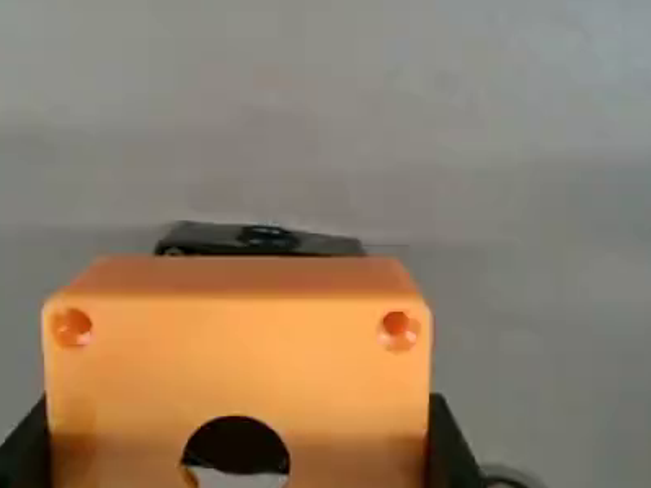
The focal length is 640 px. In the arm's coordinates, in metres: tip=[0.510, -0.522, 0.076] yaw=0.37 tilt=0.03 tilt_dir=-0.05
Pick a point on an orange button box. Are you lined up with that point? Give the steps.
Orange button box: at (235, 415)
Going straight down, the gripper lands at: (248, 408)
Offset right in the image: about 0.000 m
Offset up in the image: about 0.013 m
Image right, in the arm's axes = (cos(yaw), sin(yaw)) = (cos(0.37), sin(0.37)) = (0.932, 0.362)
Image up, in the arm's axes = (-sin(yaw), cos(yaw)) = (-0.362, 0.932)
Move = offset right * image right + offset up * image up = 0.000 * (0.932, 0.362) + 0.013 * (-0.362, 0.932) = (-0.005, 0.012) m
Goal = tip + move = (0.510, -0.522) + (-0.005, 0.012) = (0.505, -0.510) m
Length of the move = sqrt((-0.005)^2 + 0.012^2) = 0.013 m
Lined up (within 0.02 m)? 0.013 < 0.02, so yes
